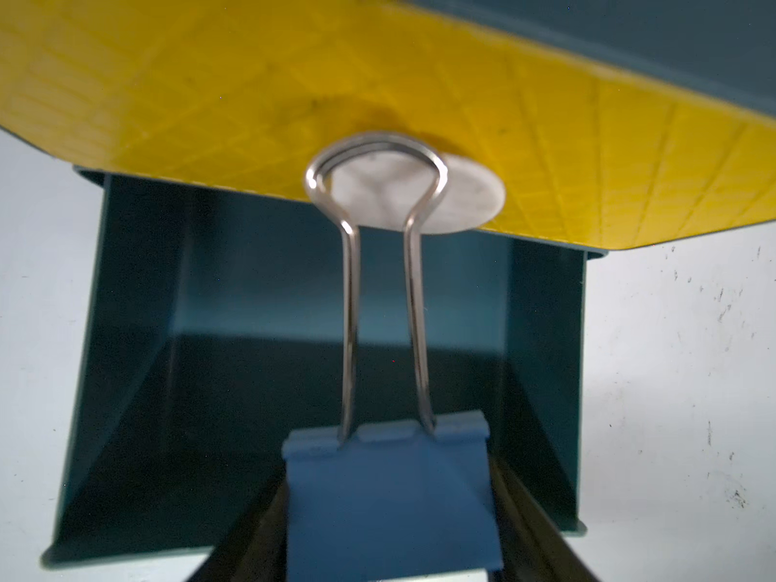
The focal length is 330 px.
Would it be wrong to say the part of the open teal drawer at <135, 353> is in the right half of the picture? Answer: Yes.
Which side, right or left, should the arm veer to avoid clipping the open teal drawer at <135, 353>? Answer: Right.
